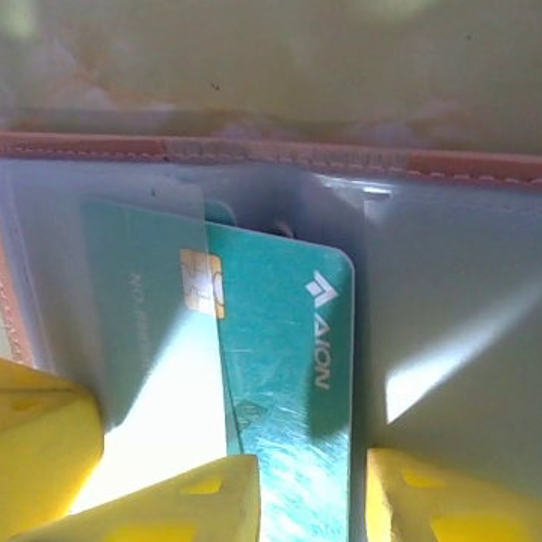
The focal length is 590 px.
From the camera's view, relative to the translucent pocket at pixel 138,295, the teal card at pixel 292,340 is on the right.
The vertical direction in the image that takes the gripper away from the translucent pocket at pixel 138,295 is down.
